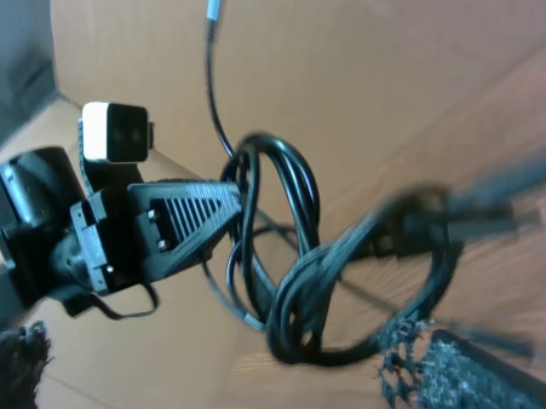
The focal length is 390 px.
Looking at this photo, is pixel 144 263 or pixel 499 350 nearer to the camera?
pixel 144 263

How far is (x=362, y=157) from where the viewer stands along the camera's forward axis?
0.816 meters

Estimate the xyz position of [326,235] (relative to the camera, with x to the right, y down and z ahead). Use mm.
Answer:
(116, 68, 883)

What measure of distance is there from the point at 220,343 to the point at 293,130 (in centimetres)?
57.4

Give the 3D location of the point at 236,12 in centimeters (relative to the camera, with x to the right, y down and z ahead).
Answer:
(-6.1, -31.7, 64.5)

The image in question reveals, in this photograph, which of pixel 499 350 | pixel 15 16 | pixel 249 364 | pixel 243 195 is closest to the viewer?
pixel 243 195

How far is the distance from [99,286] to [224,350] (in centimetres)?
83.2

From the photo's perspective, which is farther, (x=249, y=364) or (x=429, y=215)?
(x=249, y=364)

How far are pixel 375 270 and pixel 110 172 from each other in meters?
0.461

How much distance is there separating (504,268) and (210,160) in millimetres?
753

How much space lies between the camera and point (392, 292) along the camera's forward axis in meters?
0.553

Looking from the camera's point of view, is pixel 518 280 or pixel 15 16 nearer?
pixel 518 280

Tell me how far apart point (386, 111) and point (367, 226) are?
588 millimetres

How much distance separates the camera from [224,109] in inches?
33.21

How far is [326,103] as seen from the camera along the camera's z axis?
0.736 m

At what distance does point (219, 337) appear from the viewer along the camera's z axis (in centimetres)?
101.6

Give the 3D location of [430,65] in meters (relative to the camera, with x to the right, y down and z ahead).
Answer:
(0.236, -0.210, 0.614)

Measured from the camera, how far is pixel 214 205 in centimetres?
24.2

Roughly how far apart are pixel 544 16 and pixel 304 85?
0.346m

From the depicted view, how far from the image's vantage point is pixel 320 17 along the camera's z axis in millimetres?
609

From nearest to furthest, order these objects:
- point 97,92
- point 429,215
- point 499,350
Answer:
point 429,215, point 499,350, point 97,92

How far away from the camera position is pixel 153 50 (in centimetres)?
77.7

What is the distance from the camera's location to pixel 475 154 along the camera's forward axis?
55.0cm
